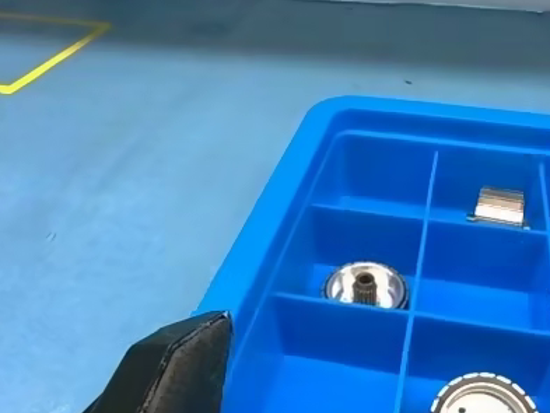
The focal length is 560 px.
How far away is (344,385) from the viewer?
0.220 metres

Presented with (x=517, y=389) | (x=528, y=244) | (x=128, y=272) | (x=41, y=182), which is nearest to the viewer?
(x=517, y=389)

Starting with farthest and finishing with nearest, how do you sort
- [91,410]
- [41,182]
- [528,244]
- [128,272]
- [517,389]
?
[41,182] → [128,272] → [528,244] → [517,389] → [91,410]

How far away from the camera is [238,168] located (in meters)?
0.387

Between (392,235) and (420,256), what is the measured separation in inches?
0.77

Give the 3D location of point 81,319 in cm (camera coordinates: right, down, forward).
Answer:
(-9.4, 5.6, 28.2)

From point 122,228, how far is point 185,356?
0.271 metres

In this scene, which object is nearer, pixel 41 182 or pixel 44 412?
pixel 44 412

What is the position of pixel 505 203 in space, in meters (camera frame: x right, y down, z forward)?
(0.111, -0.002, 0.257)

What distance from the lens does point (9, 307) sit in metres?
0.293

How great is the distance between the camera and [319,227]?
0.861ft

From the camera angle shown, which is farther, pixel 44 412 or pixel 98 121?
pixel 98 121

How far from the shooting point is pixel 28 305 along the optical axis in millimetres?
292

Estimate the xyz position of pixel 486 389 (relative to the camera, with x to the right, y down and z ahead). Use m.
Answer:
(0.076, 0.067, 0.189)

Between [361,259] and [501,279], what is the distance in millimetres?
66

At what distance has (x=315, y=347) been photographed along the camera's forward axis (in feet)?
0.745

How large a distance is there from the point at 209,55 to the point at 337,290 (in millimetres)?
373

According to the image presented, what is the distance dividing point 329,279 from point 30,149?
0.279 meters

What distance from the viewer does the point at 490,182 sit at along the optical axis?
273 mm

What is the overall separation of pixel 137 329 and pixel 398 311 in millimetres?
133

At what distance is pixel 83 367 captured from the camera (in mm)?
257

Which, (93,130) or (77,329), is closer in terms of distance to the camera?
(77,329)

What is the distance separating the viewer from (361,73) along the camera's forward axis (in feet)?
1.646
